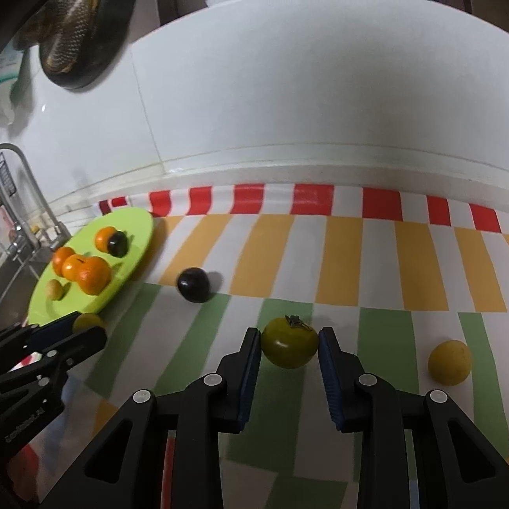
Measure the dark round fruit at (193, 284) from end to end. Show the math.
Actual size ~ 2.6 cm
Opposite edges: (193, 267), (193, 302)
Size in the image = 302 - 267 = 35 px
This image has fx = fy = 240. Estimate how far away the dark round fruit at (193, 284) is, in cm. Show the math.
Depth = focal length * actual size / size in the image = 240 * 2.6 / 35 = 17.8 cm
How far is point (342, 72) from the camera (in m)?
0.17
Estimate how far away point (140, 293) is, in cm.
19.5
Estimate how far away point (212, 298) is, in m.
0.18
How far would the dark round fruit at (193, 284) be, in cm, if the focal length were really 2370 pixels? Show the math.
Depth = focal length * actual size / size in the image = 2370 * 2.6 / 35 = 176.1 cm
